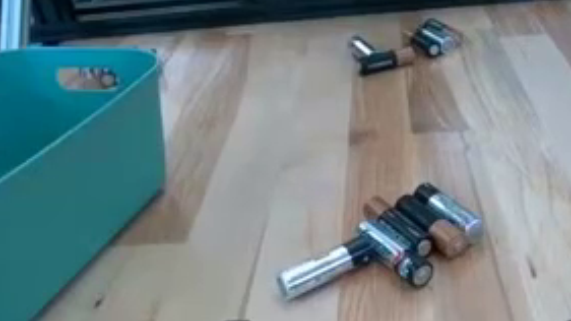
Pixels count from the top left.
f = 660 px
Of the spot at (x=200, y=59) and the spot at (x=480, y=293), which sits deeper in the scene? spot at (x=200, y=59)
Need depth of the spot at (x=248, y=175) from the camera. Measure in centimeters. Just the number. 42.9
Is the gap between the camera and the spot at (x=147, y=68) smaller than 23 cm? No.
Where along the depth axis is the spot at (x=45, y=112), counting from the camera? Measure in centimeters. Just the number. 43.0
